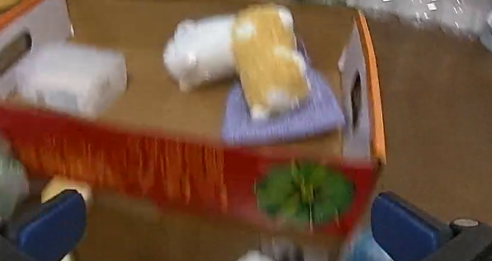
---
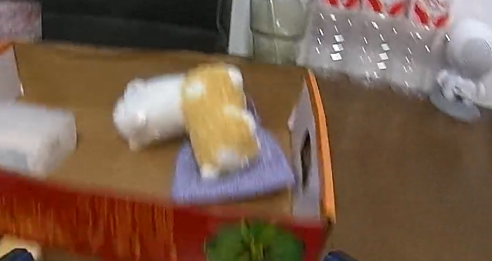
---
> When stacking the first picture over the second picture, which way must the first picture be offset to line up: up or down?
down
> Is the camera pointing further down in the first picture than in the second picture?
yes
